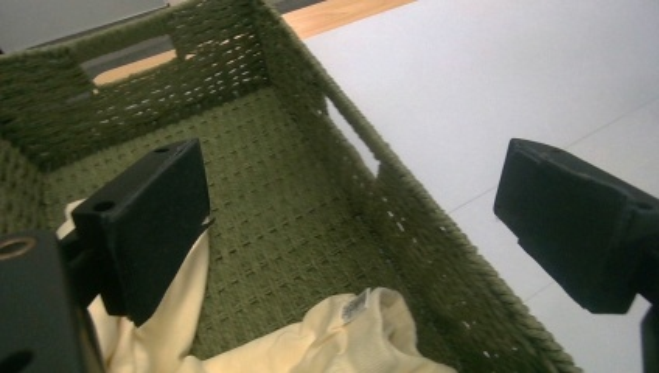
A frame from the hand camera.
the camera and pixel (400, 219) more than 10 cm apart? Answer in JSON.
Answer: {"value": true}
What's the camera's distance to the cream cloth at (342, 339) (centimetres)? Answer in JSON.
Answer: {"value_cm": 19.4}
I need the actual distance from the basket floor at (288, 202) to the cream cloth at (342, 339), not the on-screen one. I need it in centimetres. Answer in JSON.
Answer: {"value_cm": 14.1}
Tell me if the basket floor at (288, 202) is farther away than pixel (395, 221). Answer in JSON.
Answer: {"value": true}
